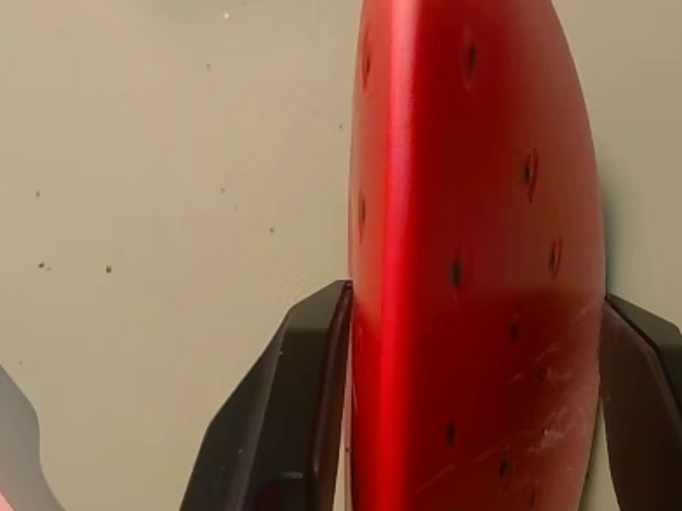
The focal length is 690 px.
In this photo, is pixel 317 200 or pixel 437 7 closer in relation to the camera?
pixel 437 7

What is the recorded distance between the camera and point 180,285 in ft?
0.550

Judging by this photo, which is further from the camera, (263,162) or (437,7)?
(263,162)

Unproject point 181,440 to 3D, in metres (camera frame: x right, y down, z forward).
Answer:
(-0.037, 0.044, 0.166)

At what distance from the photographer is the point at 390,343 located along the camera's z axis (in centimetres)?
7.9

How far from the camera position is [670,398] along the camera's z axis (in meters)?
0.087

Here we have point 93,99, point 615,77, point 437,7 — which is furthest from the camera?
point 93,99

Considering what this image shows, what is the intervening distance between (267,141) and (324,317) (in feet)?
0.223

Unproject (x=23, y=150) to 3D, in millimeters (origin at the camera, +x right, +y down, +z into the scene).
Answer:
(-79, -26, 184)

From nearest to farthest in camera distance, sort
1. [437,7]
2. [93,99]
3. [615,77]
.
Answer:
[437,7] → [615,77] → [93,99]

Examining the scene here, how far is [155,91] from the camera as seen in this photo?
169 millimetres

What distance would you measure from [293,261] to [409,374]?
0.270 ft

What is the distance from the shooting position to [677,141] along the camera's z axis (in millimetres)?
126

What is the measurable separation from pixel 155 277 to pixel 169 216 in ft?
0.049

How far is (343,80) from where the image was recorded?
15.3cm

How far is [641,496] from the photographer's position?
0.091 metres

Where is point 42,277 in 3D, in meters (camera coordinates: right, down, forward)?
(-0.075, 0.006, 0.183)

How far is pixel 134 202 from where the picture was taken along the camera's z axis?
17.3cm

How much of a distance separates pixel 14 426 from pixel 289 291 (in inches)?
3.26

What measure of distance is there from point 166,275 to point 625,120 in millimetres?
109

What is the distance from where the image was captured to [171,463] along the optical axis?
0.167 metres

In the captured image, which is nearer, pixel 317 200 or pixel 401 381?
pixel 401 381

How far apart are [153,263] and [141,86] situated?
4.2 cm
